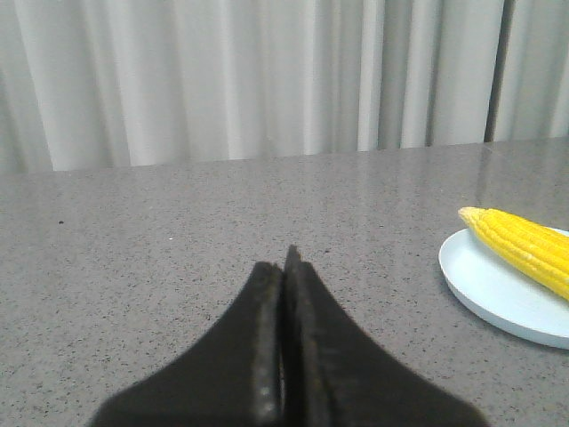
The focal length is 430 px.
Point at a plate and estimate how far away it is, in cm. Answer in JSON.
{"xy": [492, 289], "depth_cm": 40.9}
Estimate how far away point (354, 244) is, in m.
0.50
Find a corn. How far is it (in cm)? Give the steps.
Position in the image: (534, 248)
Edges: (509, 262), (533, 222)
Apparent size = √((533 - 509)² + (262 - 222)²) = 47 px
True size ≈ 4.8 cm
Depth = focal length × true size / apparent size = 430 × 4.8 / 47 = 43.9 cm
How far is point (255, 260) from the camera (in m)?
0.48
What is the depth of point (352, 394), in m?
0.06
